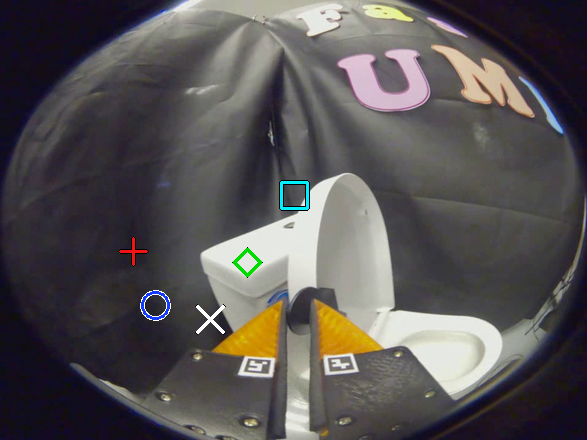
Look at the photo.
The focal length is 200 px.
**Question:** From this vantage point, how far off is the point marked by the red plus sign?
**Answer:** 38.0 centimeters.

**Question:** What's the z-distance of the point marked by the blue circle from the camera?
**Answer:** 40.5 centimeters.

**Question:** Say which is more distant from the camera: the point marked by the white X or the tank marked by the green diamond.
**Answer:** The point marked by the white X.

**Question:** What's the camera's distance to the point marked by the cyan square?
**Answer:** 75.0 centimeters.

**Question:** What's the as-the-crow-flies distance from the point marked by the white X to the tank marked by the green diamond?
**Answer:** 45.9 centimeters.

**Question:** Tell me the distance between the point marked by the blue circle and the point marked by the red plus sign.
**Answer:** 18.0 centimeters.

